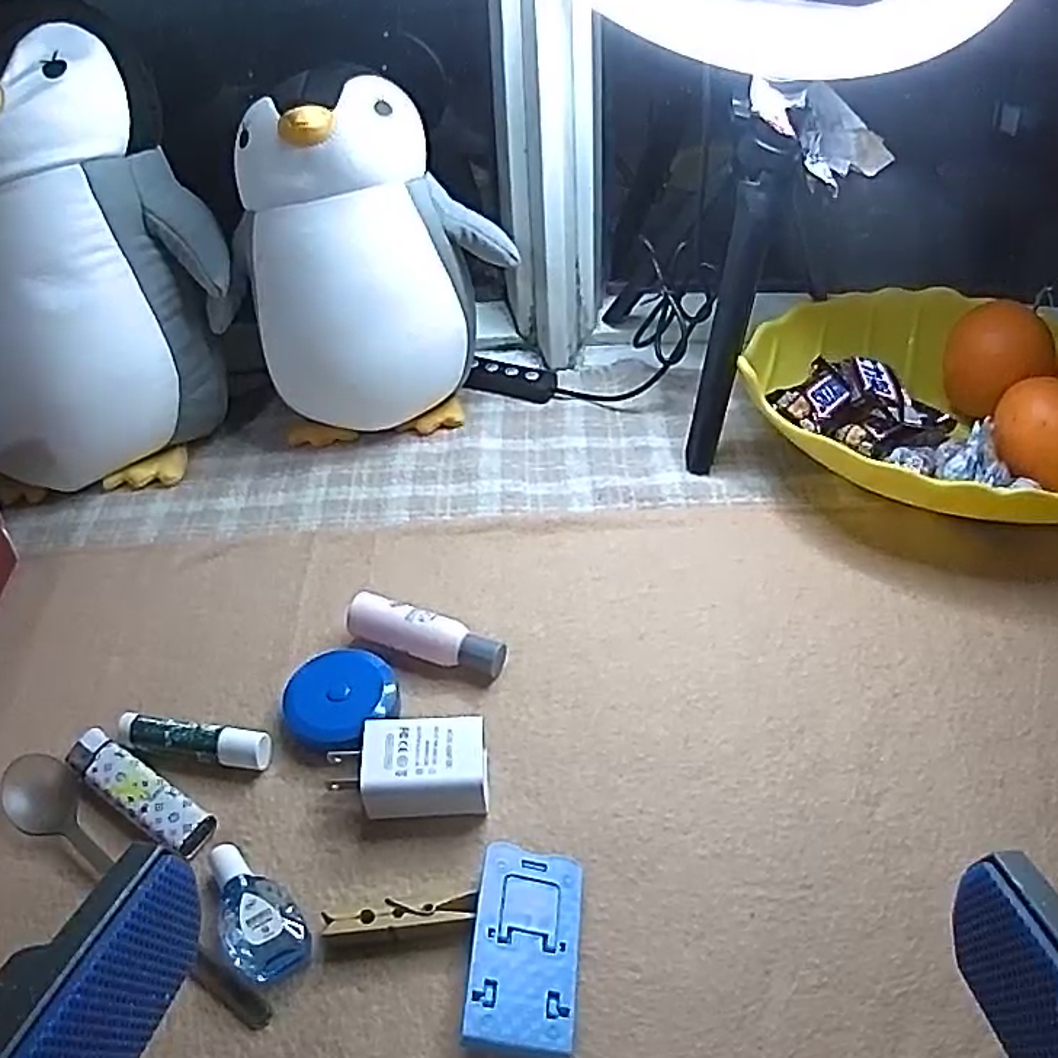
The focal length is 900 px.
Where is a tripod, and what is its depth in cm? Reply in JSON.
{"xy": [739, 288], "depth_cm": 45.3}
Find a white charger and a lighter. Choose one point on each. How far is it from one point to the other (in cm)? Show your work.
White charger: at (425, 770), depth ≈ 32.9 cm
Lighter: at (141, 795), depth ≈ 33.2 cm
Difference in the image plane ≈ 12.3 cm
Depth difference = 33.2 - 32.9 = 0.3 cm
Straight-line distance = √(difference in the image plane² + depth difference²) = √(12.3² + 0.3²) = 12.3 cm
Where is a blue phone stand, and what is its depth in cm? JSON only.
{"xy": [522, 952], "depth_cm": 28.7}
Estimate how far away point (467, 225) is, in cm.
46.8
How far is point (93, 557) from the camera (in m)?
0.453
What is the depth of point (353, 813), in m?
0.341
